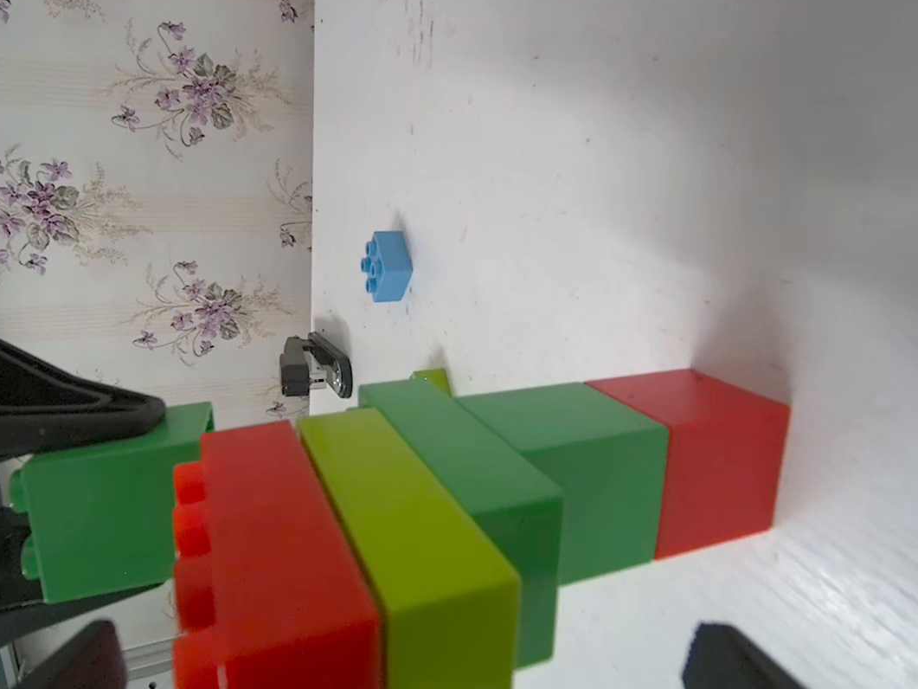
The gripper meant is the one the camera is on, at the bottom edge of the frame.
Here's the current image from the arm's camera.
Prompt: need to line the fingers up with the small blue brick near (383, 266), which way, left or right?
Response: Left

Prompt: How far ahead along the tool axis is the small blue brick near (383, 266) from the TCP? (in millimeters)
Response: About 280 mm

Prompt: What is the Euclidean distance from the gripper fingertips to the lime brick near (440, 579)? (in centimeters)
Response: About 2.6 cm

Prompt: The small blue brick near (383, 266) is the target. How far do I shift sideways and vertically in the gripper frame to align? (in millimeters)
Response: 12 mm to the left / 45 mm down

